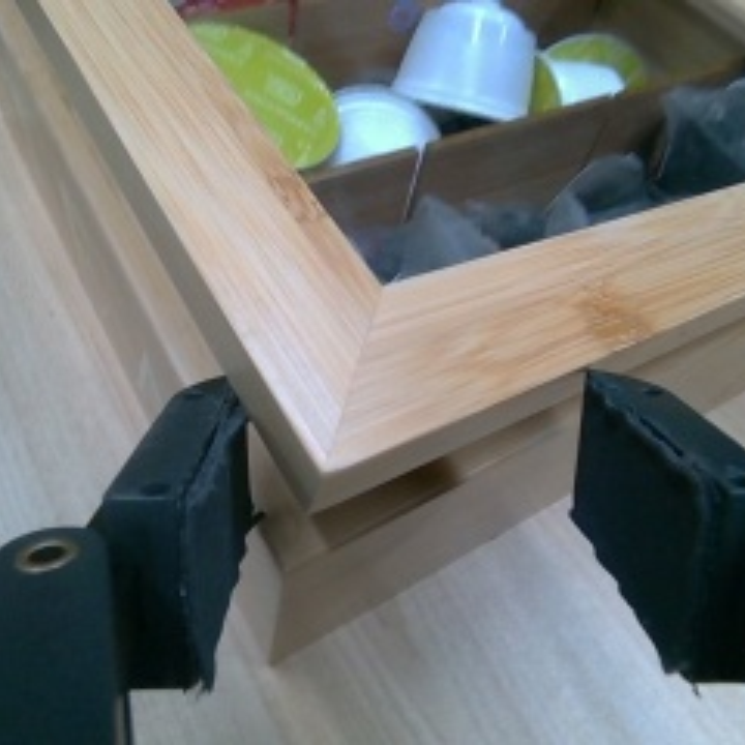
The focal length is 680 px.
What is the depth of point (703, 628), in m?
0.071
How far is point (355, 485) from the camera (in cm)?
8.3
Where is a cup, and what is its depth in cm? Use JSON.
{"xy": [470, 60], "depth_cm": 20.4}
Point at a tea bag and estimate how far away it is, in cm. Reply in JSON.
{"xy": [721, 128], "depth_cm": 19.7}
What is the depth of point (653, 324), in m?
0.103
